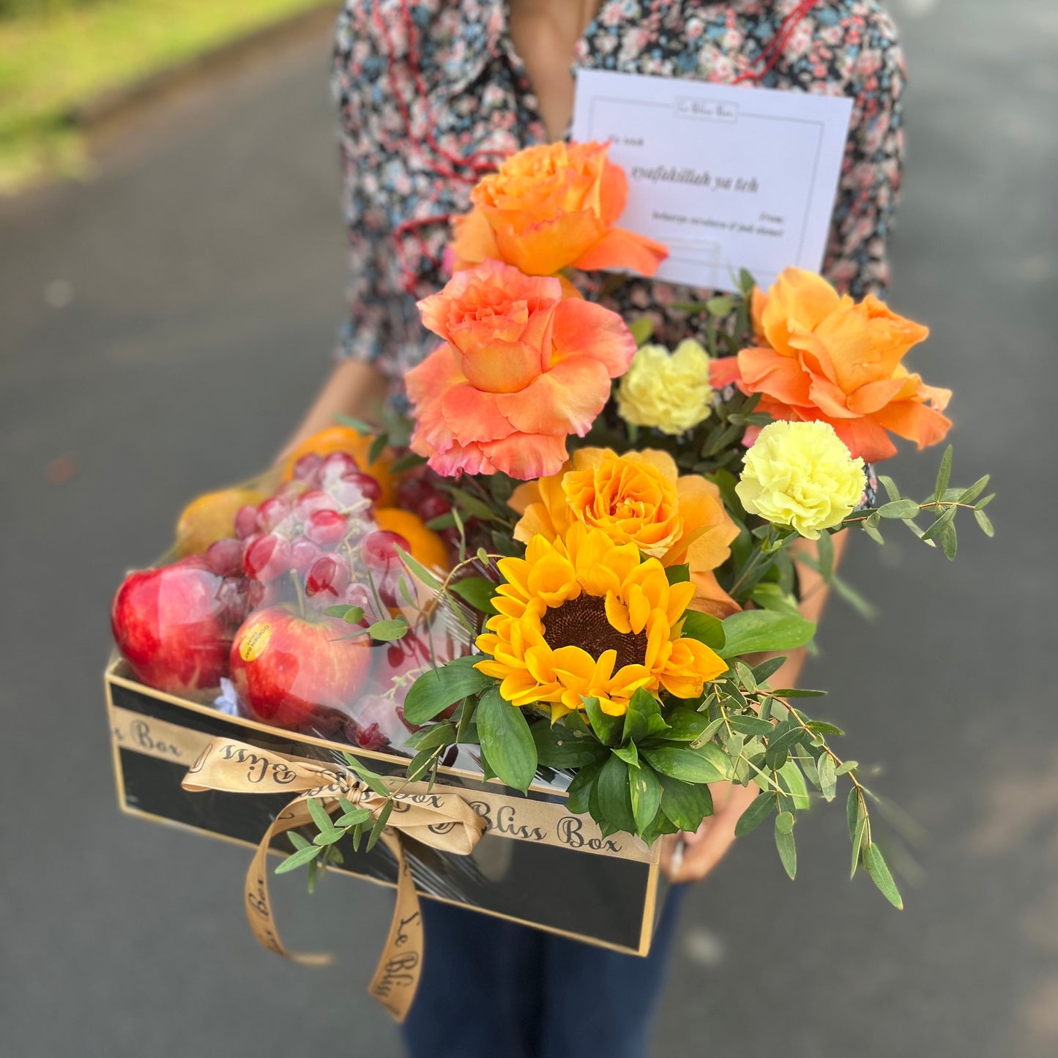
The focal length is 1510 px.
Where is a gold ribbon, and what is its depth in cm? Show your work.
Pixel: (329, 787)
Edges: (213, 739), (422, 936)
Size in pixels = √((422 - 213)² + (936 - 739)²) = 287 px
Actual size ≈ 14.6 cm
Depth = focal length · actual size / size in pixels = 1510 · 14.6 / 287 = 76.8 cm
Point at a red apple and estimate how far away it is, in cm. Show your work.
Pixel: (297, 667)
Edges: (231, 661), (368, 672)
Size in pixels = √((368 - 231)² + (672 - 661)²) = 137 px
Actual size ≈ 7.0 cm
Depth = focal length · actual size / size in pixels = 1510 · 7.0 / 137 = 77.2 cm
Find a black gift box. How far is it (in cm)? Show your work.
Pixel: (473, 878)
Edges: (113, 734), (659, 903)
Size in pixels = √((659 - 113)² + (903 - 734)²) = 572 px
Actual size ≈ 30.2 cm
Depth = focal length · actual size / size in pixels = 1510 · 30.2 / 572 = 79.7 cm
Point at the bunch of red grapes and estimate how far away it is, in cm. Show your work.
Pixel: (289, 608)
Edges: (124, 655), (451, 541)
Size in pixels = √((451 - 124)² + (655 - 541)²) = 346 px
Actual size ≈ 18.1 cm
Depth = focal length · actual size / size in pixels = 1510 · 18.1 / 346 = 79.0 cm
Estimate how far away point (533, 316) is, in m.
0.723
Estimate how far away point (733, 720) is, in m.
0.694
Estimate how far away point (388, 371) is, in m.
1.139
